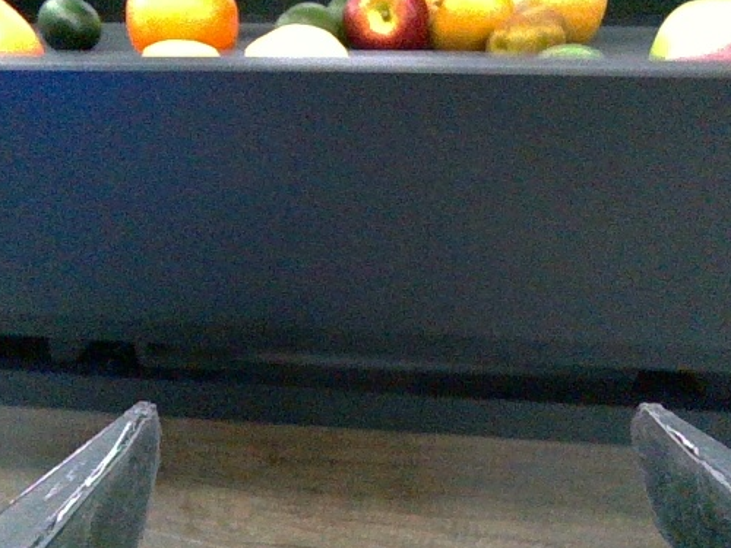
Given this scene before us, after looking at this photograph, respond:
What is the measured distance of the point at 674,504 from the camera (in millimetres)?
90

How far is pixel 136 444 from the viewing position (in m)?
0.09

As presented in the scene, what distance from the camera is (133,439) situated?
8.6cm

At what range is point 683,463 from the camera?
87 millimetres

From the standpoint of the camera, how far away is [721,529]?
80 millimetres

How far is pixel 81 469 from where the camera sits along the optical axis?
0.08 meters
